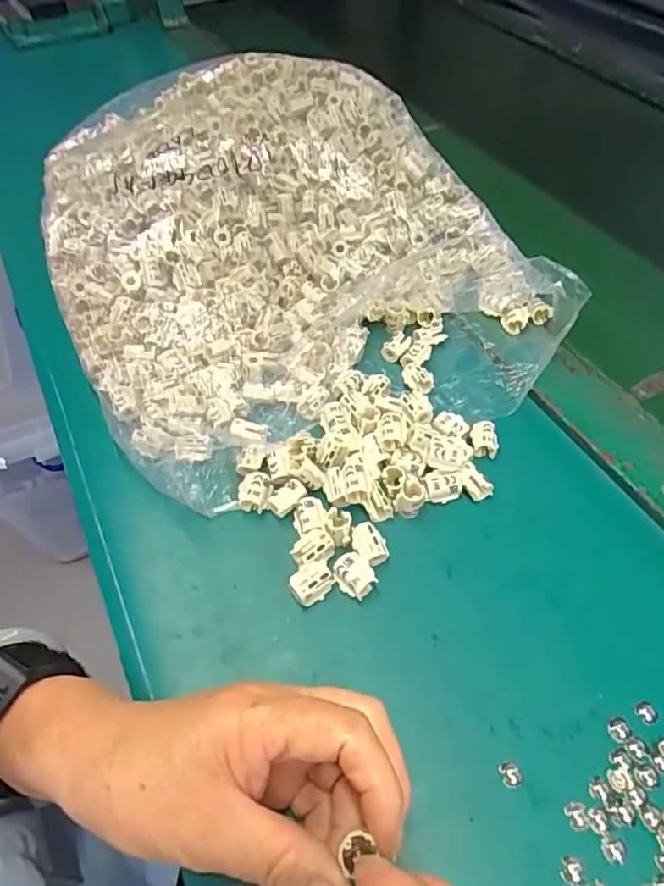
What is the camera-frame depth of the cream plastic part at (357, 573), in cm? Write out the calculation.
Opposite edges: (337, 559), (370, 592)
Real size parallel to the image plane ≈ 2.6 cm
Size in pixels = √((370 − 337)² + (592 − 559)²) = 47 px
Focal length ≈ 560 px
Distance = focal length × real size ÷ size in pixels = 560 × 2.6 ÷ 47 = 31.0 cm
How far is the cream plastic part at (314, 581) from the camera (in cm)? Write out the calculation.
Opposite edges: (292, 593), (332, 572)
Real size parallel to the image plane ≈ 2.4 cm
Size in pixels = √((332 − 292)² + (593 − 572)²) = 45 px
Distance = focal length × real size ÷ size in pixels = 560 × 2.4 ÷ 45 = 29.9 cm
